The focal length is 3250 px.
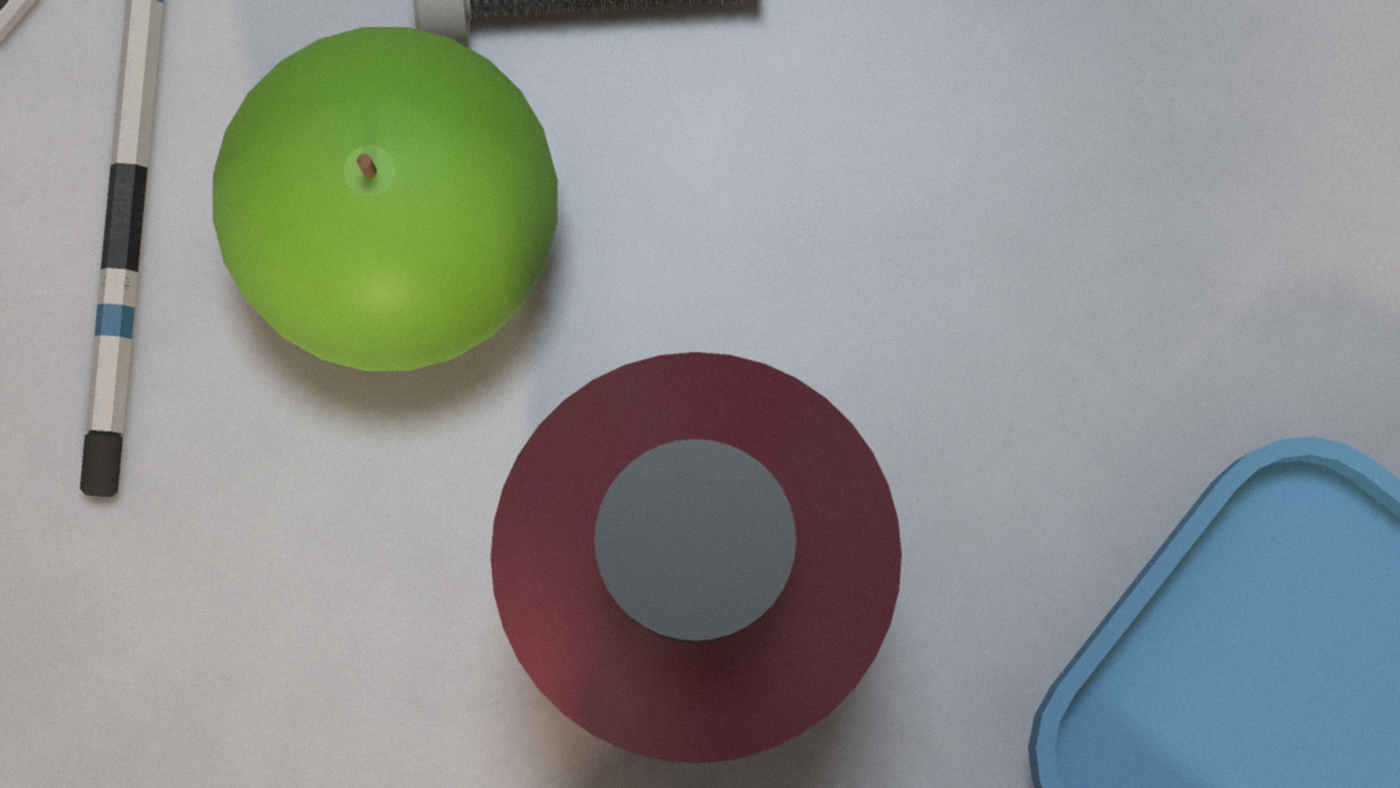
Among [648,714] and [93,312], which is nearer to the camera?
[648,714]

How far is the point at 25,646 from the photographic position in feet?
2.032

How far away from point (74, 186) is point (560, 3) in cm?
10.1

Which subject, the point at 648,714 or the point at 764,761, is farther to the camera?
the point at 764,761

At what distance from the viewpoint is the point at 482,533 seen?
62.2cm

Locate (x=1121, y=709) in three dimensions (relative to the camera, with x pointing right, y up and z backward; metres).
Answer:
(0.080, -0.060, -0.615)

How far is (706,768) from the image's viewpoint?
0.617m

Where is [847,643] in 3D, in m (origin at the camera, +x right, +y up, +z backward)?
(0.023, -0.040, -0.517)

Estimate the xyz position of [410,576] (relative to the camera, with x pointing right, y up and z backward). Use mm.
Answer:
(-55, -35, -621)

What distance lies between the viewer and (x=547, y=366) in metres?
0.625

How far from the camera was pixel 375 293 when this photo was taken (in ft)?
1.882

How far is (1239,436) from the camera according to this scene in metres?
0.623

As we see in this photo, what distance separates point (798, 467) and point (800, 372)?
116 millimetres

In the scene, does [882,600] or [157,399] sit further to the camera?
[157,399]

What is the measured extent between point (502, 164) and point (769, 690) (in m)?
0.119

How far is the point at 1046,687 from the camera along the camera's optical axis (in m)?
0.618

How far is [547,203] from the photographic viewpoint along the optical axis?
590mm

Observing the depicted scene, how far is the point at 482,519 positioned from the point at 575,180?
0.223ft

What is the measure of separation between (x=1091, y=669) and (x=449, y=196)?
5.84 inches

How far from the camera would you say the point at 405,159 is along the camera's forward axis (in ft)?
1.872

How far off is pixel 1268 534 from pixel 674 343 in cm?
11.9
